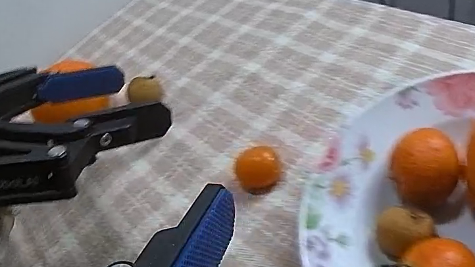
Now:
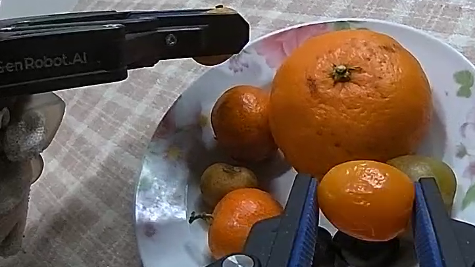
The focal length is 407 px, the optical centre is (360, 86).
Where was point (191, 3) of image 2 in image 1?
[309, 15]
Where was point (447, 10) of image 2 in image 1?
out of view
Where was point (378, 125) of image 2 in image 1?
out of view
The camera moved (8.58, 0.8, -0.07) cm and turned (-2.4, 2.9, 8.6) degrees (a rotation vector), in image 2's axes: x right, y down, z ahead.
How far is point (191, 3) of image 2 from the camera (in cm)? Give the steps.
Same point in image 1: (309, 15)
Lens distortion: too large to triangulate
Depth by eye ~ 35.0 cm
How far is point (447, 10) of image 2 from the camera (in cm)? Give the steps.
Same point in image 1: out of view, so can't triangulate
Depth by eye ~ 27.1 cm
